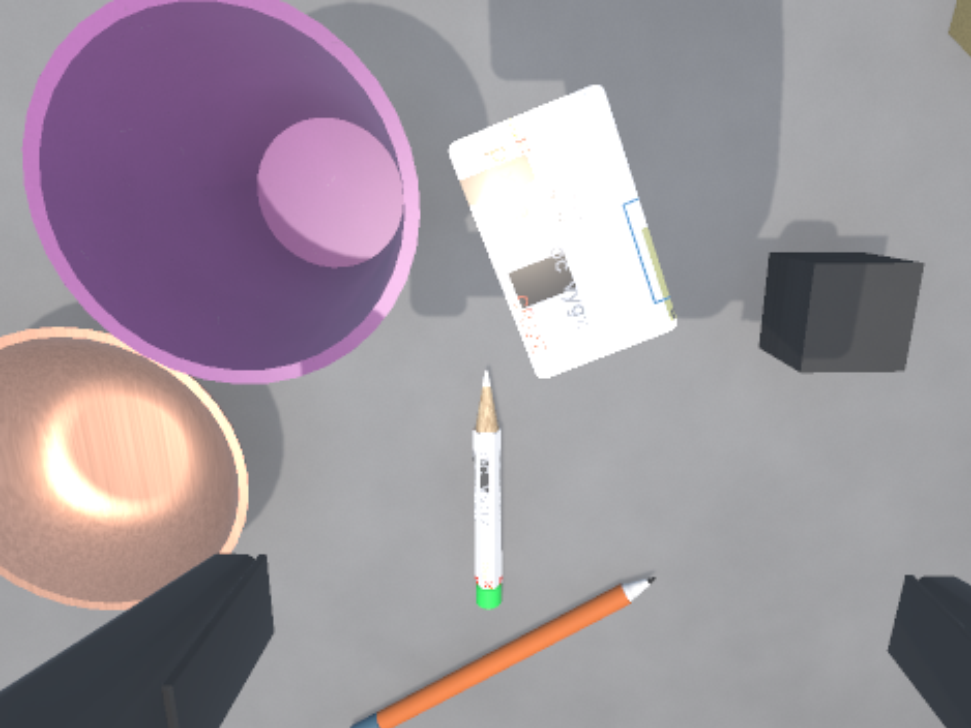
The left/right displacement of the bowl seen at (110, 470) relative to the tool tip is 16 cm left.
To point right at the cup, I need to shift 10 cm left and 6 cm up.
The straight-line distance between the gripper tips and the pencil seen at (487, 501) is 15 cm.
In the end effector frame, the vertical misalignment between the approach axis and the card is 5 cm up.
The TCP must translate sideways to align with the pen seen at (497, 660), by 2 cm left.
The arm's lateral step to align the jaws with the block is 9 cm right.
